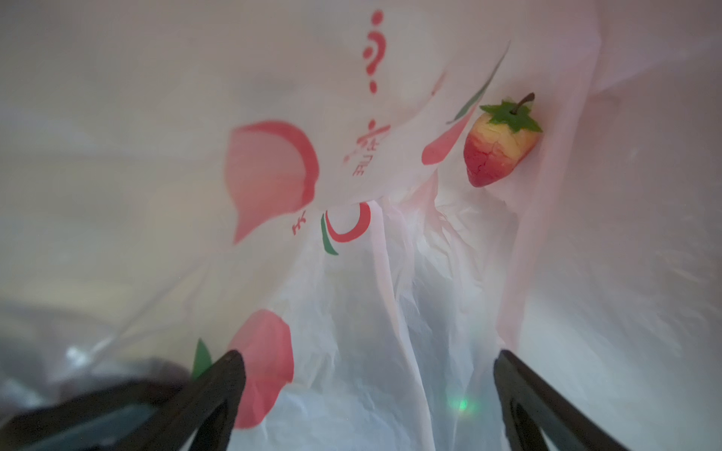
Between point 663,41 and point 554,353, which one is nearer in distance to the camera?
point 663,41

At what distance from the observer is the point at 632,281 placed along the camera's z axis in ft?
0.532

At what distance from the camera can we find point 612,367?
176 mm

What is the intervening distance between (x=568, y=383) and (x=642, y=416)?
0.043 meters

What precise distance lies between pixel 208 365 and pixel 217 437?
117mm

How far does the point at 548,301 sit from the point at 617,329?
0.148 feet

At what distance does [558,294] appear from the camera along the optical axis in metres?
0.205

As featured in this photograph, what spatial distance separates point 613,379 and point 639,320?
0.047m

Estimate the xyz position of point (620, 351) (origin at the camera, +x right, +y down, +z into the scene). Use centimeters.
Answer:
(17.2, 8.4, 17.1)

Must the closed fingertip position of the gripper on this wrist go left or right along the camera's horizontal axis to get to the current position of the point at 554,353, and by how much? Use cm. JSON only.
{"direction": "right", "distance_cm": 15.8}

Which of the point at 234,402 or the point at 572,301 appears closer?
the point at 234,402

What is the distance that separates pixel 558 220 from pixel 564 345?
9.5cm

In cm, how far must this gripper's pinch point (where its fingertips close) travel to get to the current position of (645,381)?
19.6

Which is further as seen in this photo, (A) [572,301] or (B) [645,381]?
(A) [572,301]

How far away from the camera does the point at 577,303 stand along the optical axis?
194mm

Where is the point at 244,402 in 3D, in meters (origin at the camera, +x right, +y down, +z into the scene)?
(-0.103, 0.144, 0.212)

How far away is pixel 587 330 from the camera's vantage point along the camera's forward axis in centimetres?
18.9

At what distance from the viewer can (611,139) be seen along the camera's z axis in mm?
163

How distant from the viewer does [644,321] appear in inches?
6.22

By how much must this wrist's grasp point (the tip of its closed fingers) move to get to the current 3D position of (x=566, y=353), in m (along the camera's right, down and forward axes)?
(0.162, 0.051, 0.109)

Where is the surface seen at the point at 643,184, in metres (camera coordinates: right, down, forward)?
(0.168, -0.020, 0.153)

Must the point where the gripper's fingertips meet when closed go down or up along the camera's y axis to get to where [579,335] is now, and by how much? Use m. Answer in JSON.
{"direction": "down", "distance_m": 0.033}

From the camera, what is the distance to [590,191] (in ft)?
0.581

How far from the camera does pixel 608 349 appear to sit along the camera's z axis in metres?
0.177

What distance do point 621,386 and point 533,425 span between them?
16.1 cm

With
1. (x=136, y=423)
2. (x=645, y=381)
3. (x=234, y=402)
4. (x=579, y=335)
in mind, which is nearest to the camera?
(x=234, y=402)

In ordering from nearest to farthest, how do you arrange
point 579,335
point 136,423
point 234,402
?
1. point 234,402
2. point 136,423
3. point 579,335
